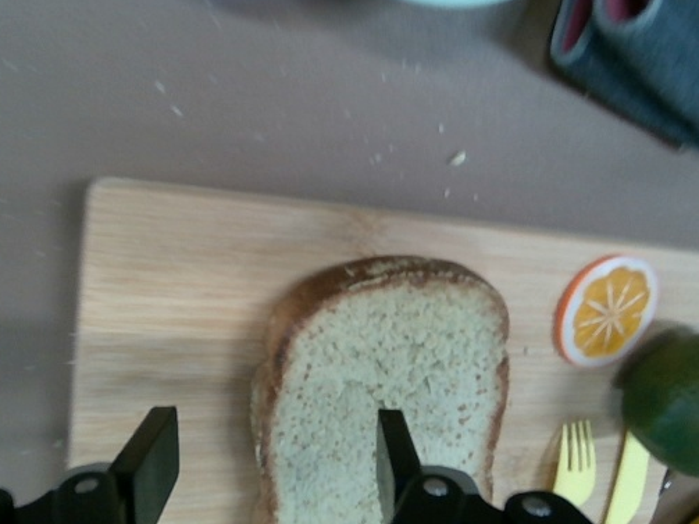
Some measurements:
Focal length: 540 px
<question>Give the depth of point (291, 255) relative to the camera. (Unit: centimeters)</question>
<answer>20</answer>
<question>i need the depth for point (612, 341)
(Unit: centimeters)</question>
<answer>27</answer>
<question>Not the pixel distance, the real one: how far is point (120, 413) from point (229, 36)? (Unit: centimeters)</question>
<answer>14</answer>
